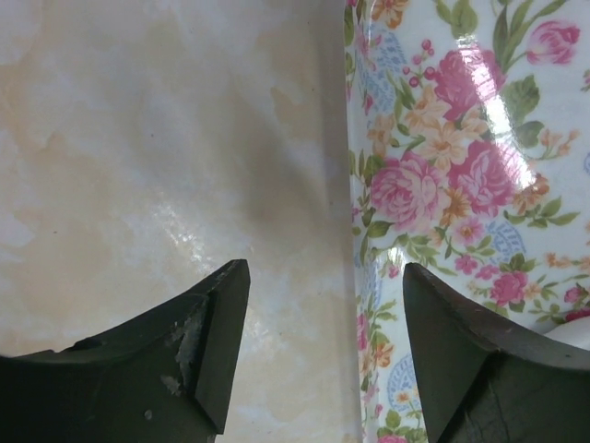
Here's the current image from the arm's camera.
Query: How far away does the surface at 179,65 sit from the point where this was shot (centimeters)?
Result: about 15 centimeters
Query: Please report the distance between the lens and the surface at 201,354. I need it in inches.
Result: about 4 inches
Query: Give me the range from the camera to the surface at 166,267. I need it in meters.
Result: about 0.18 meters
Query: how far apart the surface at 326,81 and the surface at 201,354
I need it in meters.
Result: about 0.11 meters
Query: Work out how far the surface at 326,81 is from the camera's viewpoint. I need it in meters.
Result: about 0.15 meters
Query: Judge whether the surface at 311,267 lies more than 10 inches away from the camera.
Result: no
